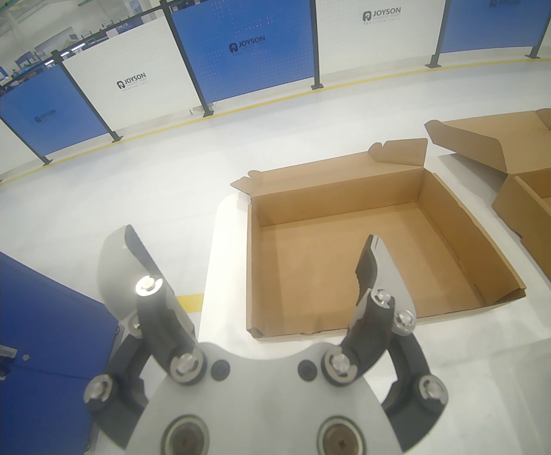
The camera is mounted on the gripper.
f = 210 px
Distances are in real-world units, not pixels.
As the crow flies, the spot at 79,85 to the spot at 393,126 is 3.78 m.
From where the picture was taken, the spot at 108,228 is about 1.77 m away.
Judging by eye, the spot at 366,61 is 2.43 m from the camera.
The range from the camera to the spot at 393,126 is 1.79 m.
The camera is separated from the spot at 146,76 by 2.49 m.
